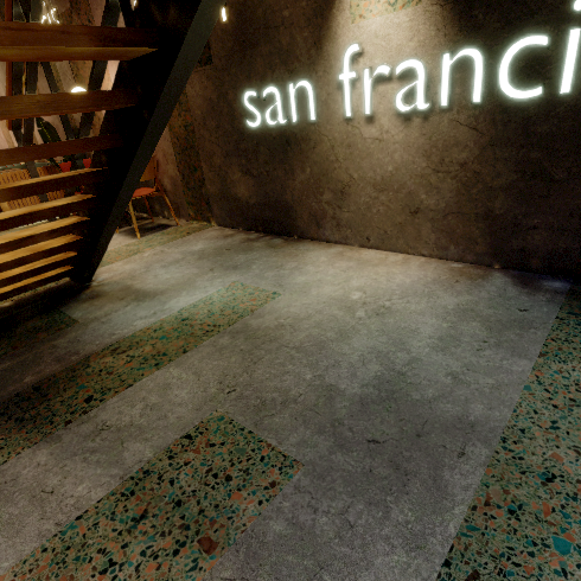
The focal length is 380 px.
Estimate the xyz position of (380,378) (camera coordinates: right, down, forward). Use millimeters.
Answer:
(405, 400, 1720)

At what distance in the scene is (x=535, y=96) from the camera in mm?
2092

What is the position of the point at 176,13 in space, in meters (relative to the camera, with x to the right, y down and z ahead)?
(-0.39, -0.95, 1.30)

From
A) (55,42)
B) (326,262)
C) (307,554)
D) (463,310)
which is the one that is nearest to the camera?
(307,554)

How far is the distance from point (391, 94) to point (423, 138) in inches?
14.7

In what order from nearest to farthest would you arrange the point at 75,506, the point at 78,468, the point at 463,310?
the point at 75,506 < the point at 78,468 < the point at 463,310

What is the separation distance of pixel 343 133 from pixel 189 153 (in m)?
2.09

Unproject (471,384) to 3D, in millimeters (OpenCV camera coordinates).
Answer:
(768, 401, 1618)

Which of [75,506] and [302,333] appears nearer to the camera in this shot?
[75,506]

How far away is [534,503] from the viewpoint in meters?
1.14

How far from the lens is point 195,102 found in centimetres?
391

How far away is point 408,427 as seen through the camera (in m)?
1.45

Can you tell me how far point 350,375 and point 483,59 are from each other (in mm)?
1938

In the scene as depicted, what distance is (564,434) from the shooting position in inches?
52.8

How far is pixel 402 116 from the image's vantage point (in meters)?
2.61

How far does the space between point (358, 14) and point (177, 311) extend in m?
2.32

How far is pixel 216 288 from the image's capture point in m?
2.85

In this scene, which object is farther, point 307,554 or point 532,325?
point 532,325

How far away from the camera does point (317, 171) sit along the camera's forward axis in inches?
128

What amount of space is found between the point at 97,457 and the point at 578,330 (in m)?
2.26

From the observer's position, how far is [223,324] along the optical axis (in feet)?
7.70

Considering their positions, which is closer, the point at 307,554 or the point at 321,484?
the point at 307,554

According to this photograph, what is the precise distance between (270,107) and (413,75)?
4.18 feet
